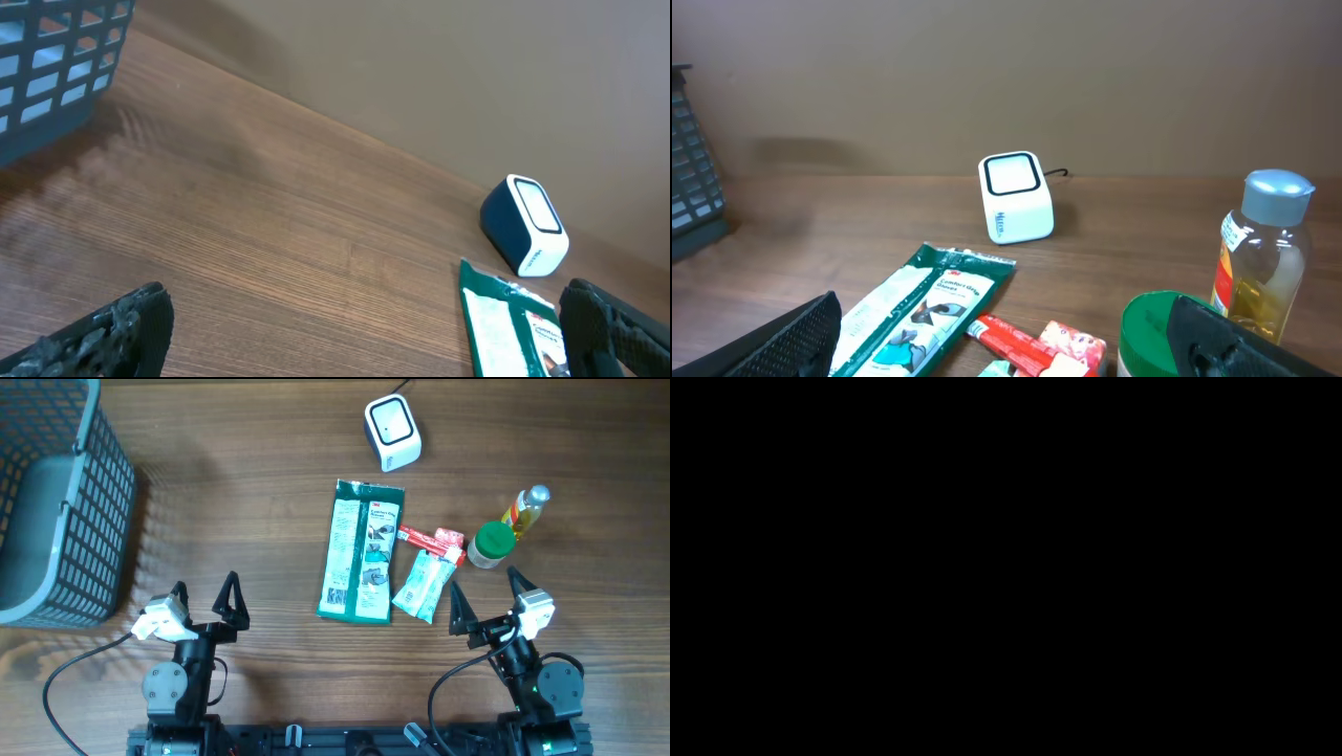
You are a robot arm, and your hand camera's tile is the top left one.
left/right distance from the fingertips to the scanner seen at (524,227)
I need it in mm.
right 200
How far ahead of the fingertips, along the gripper's axis, is the scanner seen at (524,227), in mm?
326
